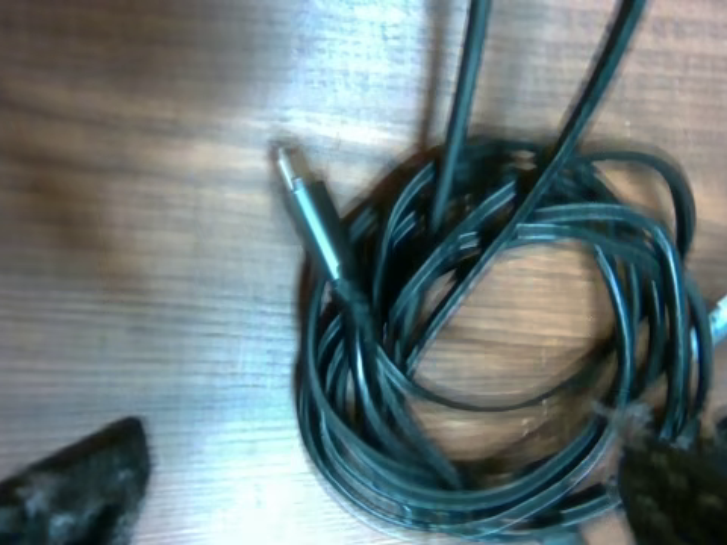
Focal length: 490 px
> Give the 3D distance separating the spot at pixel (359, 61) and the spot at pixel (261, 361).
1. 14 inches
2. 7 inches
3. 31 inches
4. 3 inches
4. 3 inches
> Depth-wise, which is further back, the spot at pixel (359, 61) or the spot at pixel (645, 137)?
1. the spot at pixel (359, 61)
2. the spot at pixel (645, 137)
2. the spot at pixel (645, 137)
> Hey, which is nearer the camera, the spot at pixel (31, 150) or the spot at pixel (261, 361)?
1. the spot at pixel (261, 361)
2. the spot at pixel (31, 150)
2. the spot at pixel (31, 150)
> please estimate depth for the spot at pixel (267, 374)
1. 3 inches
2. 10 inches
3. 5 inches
3. 5 inches
